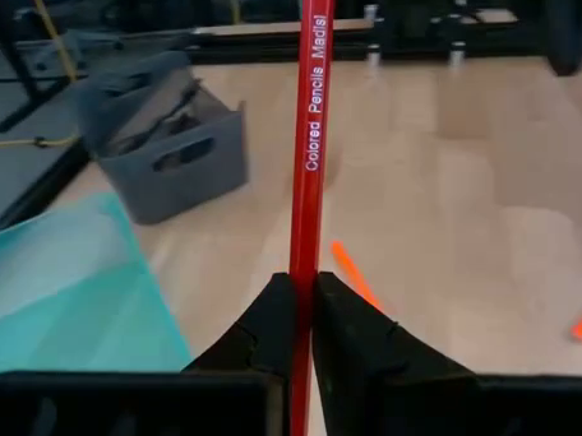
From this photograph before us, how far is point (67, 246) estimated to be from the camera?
319 millimetres

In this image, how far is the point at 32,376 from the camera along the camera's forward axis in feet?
0.11

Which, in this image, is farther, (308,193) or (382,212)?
(382,212)

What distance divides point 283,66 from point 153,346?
46.7cm

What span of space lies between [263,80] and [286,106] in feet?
0.29

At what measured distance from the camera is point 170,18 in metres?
3.39

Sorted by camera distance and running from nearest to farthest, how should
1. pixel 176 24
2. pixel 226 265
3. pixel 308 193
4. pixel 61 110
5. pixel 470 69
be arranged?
pixel 308 193, pixel 226 265, pixel 470 69, pixel 61 110, pixel 176 24

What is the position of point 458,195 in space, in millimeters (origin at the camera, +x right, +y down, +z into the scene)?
(146, -19, 371)

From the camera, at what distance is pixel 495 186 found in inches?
14.76

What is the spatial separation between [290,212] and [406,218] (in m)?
0.10

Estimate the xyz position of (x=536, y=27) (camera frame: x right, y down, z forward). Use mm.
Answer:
(146, -114, 255)

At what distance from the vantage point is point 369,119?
481 mm

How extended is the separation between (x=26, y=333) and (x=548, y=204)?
43.0 cm

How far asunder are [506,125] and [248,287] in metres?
0.32

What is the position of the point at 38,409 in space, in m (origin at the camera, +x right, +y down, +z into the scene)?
(-0.021, 0.016, 0.033)

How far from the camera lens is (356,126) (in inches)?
18.58

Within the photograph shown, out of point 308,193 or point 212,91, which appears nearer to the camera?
point 308,193

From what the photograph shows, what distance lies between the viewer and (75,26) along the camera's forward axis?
10.932ft

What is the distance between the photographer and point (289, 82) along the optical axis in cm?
57.5

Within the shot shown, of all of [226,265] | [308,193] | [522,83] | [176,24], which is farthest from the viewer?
[176,24]

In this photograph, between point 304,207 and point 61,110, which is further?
point 61,110

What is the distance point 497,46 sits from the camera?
1.822 feet

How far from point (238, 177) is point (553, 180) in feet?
0.93
